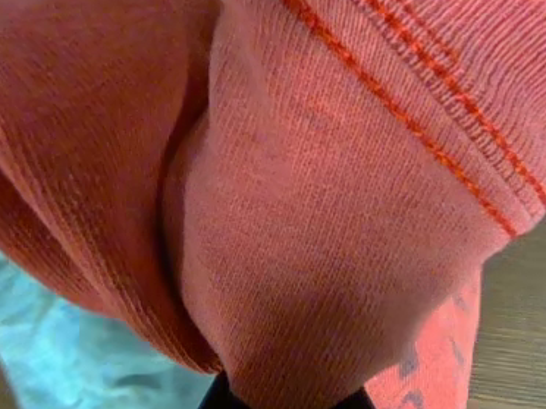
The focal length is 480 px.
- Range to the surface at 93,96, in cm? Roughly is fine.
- About 8 centimeters.
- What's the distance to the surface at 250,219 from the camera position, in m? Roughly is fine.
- About 0.07 meters.
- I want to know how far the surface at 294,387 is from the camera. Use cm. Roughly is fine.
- About 7 centimeters.
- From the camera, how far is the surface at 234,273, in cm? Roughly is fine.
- About 7 centimeters.
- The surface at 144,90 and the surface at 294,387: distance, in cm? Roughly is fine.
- About 5 centimeters.
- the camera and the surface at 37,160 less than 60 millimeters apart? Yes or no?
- No.
